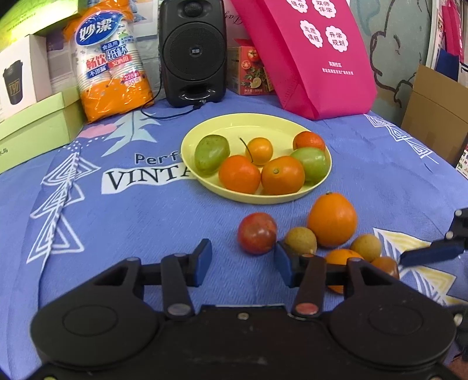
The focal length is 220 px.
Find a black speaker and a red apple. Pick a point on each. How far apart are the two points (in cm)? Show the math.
Black speaker: pixel (193, 53), depth ≈ 32.9 cm
Red apple: pixel (256, 233), depth ≈ 15.2 cm
Gap in the image plane ≈ 29.9 cm
Depth gap = 32.9 - 15.2 = 17.7 cm
Straight-line distance = sqrt(gap in the image plane^2 + depth gap^2) = sqrt(29.9^2 + 17.7^2) = 34.7 cm
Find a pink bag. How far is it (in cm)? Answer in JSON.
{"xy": [316, 55], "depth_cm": 35.1}
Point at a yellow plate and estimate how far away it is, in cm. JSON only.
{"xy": [271, 198], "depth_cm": 19.6}
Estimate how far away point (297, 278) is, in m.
0.099
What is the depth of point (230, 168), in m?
0.198
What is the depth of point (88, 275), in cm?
13.1
